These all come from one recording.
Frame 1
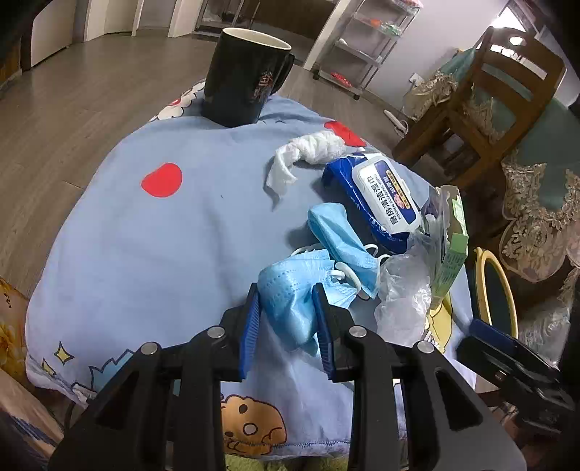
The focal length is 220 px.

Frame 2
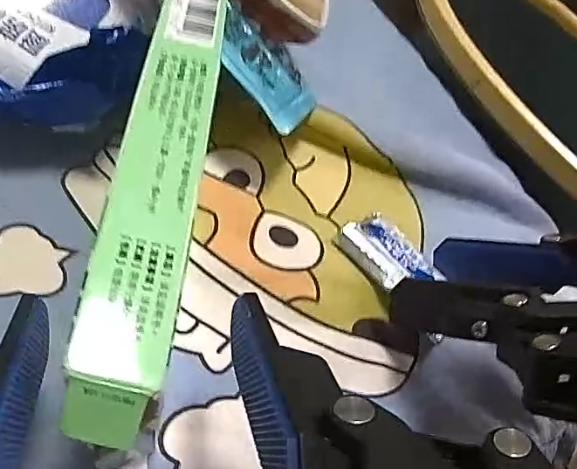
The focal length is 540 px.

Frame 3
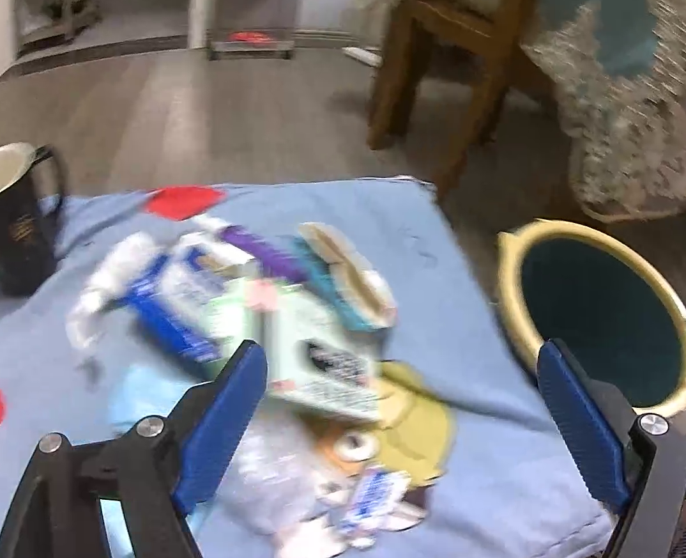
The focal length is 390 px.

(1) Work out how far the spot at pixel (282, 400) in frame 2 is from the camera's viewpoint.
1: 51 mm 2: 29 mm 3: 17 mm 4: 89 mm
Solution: 4
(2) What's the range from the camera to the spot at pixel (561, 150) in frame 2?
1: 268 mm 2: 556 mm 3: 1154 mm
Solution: 1
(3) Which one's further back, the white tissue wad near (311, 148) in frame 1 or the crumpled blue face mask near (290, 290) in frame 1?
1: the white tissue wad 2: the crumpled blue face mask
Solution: 1
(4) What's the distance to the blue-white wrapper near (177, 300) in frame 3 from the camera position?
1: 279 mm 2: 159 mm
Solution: 1
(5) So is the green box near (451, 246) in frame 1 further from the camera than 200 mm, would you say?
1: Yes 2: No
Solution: 2
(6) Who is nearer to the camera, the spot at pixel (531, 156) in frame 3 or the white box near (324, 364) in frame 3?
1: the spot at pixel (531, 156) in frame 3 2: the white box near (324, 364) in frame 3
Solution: 2
